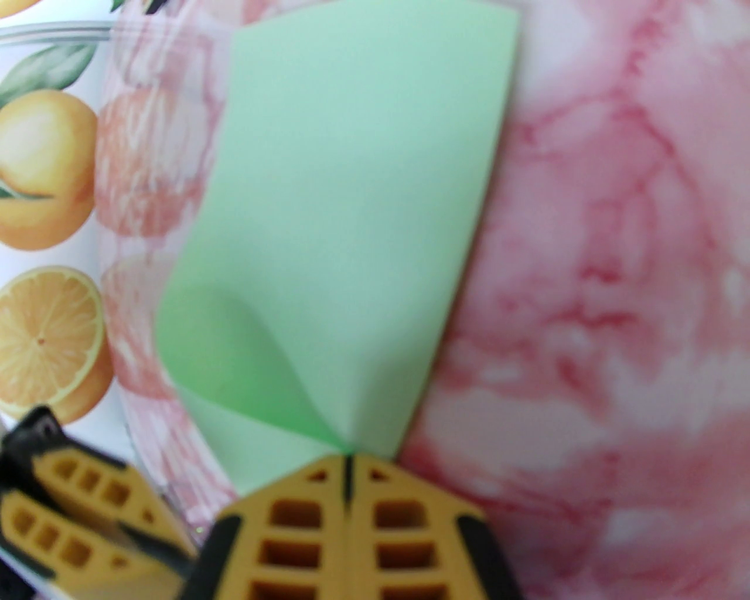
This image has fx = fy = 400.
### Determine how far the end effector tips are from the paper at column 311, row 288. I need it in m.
0.050

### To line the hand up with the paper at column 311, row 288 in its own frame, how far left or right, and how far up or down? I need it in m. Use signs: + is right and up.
[-0.013, 0.042]

